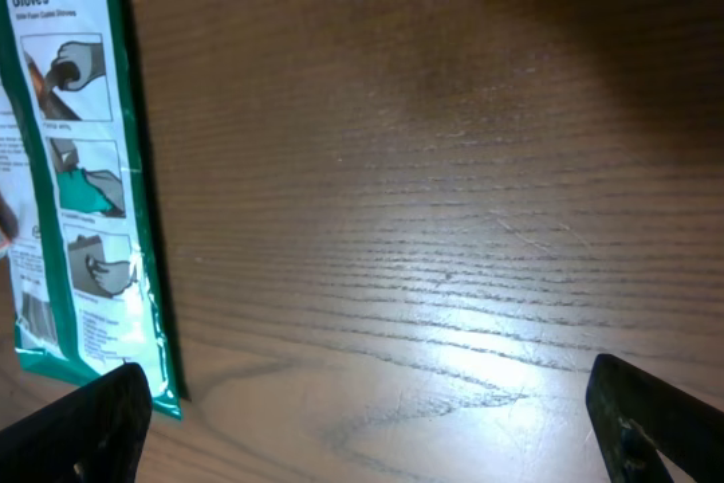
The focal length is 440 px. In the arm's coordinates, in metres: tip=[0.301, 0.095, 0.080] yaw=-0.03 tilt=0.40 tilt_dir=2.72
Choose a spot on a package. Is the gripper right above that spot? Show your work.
Package: pixel (58, 133)
Spot straight below the gripper: (443, 266)
Gap right in the picture ≈ -0.195 m
Gap up in the picture ≈ 0.051 m
Picture right, in the arm's axes = (cos(yaw), sin(yaw)) = (cos(-0.03), sin(-0.03)) = (1.000, -0.030)
Picture up, in the arm's axes = (-sin(yaw), cos(yaw)) = (0.030, 1.000)
Move = gap right × picture right + gap up × picture up = -0.195 × (1.000, -0.030) + 0.051 × (0.030, 1.000) = (-0.193, 0.057) m
Target = tip + move = (0.301, 0.095) + (-0.193, 0.057) = (0.108, 0.152) m
Distance to move = √((-0.193)² + 0.057²) = 0.201 m
Lined up (within 0.02 m)? 0.201 ≥ 0.02, so no
